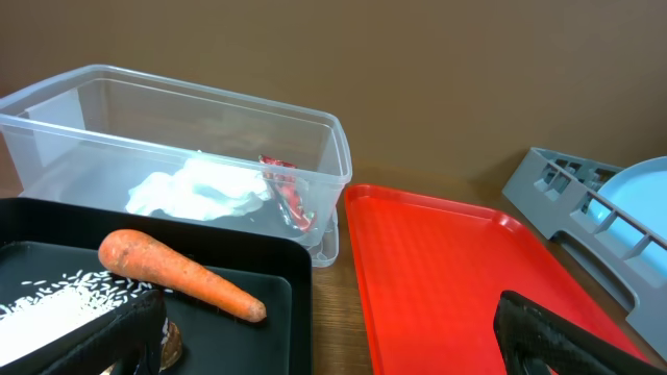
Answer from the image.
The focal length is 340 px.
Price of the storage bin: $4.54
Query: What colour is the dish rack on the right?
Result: The dish rack is grey.
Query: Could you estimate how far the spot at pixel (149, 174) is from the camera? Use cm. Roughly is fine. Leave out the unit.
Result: 31
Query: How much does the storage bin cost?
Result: The storage bin costs $4.54.
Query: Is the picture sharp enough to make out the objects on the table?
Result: Yes, the objects on the table look reasonably sharp and clear.
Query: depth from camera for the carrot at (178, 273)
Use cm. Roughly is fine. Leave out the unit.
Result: 27
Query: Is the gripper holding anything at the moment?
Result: No, the gripper doesn't appear to be holding anything.
